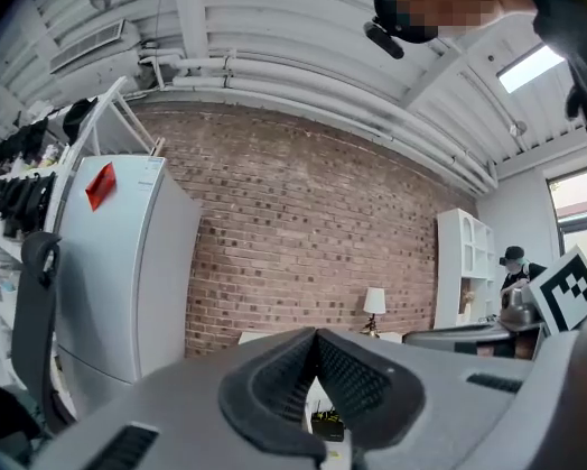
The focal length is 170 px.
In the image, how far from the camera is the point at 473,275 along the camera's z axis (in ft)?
3.52

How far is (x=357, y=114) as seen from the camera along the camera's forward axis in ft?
4.01

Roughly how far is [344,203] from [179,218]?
1124 millimetres

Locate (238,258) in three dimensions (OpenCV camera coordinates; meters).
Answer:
(-0.370, 0.153, 1.104)

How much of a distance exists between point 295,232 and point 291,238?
0.05 m

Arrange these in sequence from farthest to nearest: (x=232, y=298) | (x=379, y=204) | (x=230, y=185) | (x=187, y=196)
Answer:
1. (x=379, y=204)
2. (x=230, y=185)
3. (x=232, y=298)
4. (x=187, y=196)

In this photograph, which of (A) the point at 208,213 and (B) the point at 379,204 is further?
(B) the point at 379,204

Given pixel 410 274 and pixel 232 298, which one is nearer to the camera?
pixel 232 298

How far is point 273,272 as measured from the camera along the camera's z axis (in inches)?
44.39

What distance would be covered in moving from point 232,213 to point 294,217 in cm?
43.0

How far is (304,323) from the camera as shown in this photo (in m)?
1.09

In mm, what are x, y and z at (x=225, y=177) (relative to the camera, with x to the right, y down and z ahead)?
(-495, -416, 1186)

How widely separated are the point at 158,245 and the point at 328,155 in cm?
135.3

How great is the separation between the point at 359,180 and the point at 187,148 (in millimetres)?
1430

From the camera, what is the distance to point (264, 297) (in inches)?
42.77

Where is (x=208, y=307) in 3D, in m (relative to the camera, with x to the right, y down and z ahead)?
(-0.567, 0.467, 1.013)

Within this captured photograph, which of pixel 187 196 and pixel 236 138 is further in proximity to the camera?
pixel 236 138

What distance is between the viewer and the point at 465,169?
140.0 centimetres

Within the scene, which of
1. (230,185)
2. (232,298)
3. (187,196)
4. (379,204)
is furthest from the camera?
(379,204)

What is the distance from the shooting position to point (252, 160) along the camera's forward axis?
1.24m

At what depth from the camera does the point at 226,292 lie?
3.451 feet

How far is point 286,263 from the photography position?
115.3 centimetres

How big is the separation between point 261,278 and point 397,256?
1.16 m
